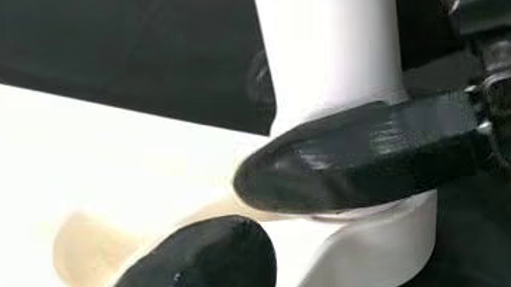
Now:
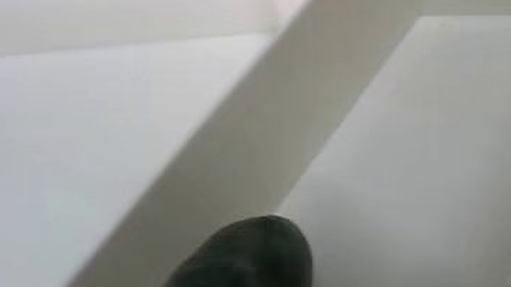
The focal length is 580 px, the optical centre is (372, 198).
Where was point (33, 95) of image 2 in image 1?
out of view
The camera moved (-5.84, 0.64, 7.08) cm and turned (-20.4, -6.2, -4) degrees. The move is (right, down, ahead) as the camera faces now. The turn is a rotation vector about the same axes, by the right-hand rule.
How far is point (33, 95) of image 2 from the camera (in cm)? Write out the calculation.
In image 1: out of view, so can't triangulate
Depth ≈ 17.9 cm
